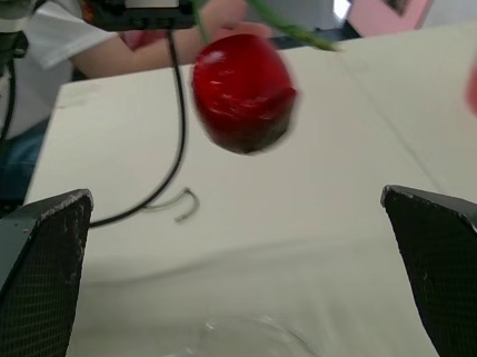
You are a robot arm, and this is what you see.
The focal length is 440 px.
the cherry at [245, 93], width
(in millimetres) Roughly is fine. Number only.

22

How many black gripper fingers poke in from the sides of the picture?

Two fingers

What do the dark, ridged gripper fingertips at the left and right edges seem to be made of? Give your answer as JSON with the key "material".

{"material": "black rubber or plastic"}

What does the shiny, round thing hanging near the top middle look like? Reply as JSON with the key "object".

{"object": "red cherry"}

